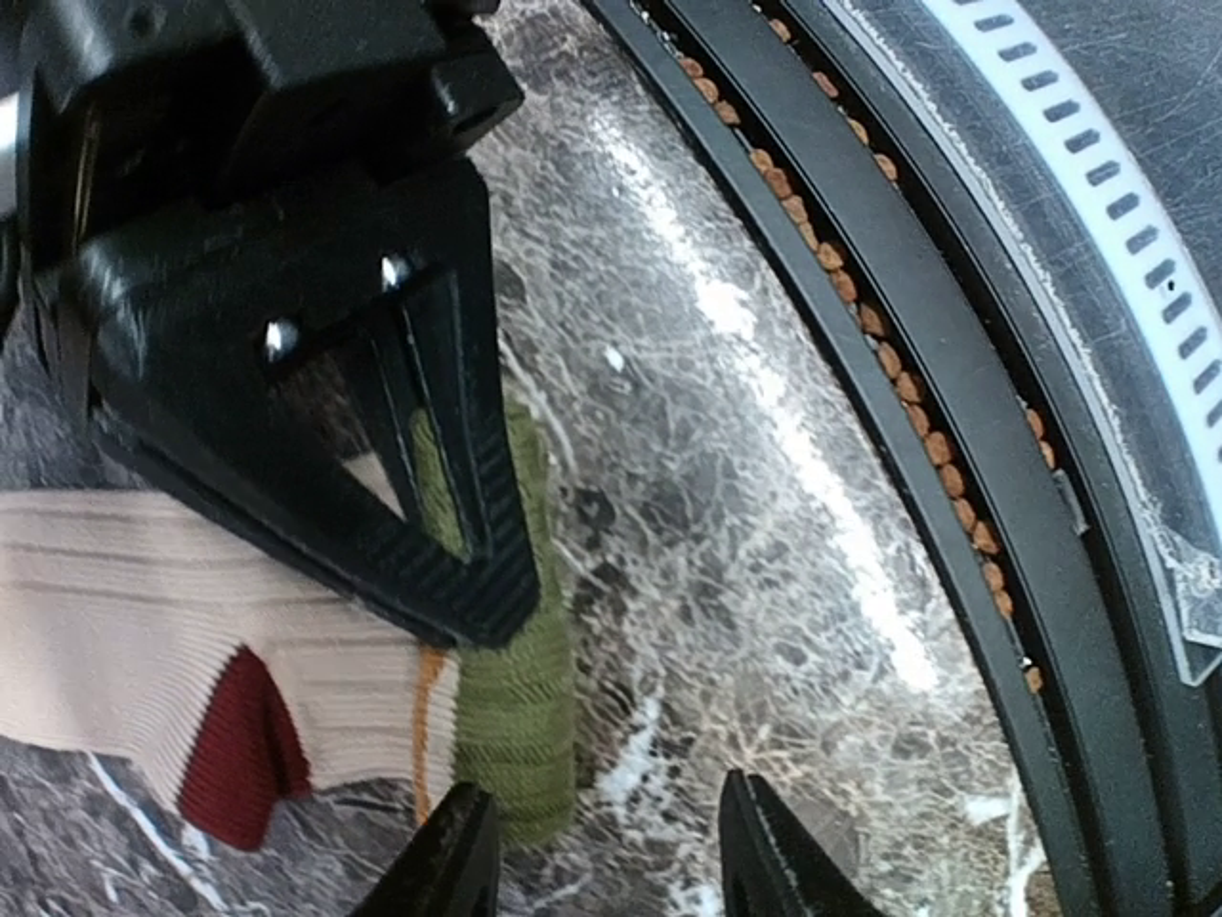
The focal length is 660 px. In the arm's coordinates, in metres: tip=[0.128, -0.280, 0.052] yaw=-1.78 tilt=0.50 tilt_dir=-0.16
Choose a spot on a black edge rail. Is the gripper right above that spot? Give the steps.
Black edge rail: pixel (995, 272)
Where the gripper would land: (615, 725)
Offset right in the image ≈ 0.098 m
Offset up in the image ≈ 0.103 m
Image right, in the arm's axes = (cos(yaw), sin(yaw)) = (cos(-1.78), sin(-1.78)) = (-0.208, -0.978)
Image up, in the arm's axes = (-sin(yaw), cos(yaw)) = (0.978, -0.208)
Move = offset right · image right + offset up · image up = 0.098 · (-0.208, -0.978) + 0.103 · (0.978, -0.208) = (0.080, -0.117) m
New position = tip + move = (0.128, -0.280) + (0.080, -0.117) = (0.208, -0.397) m
Distance to move = √(0.080² + (-0.117)²) = 0.142 m
Lined up (within 0.02 m)? 0.142 ≥ 0.02, so no
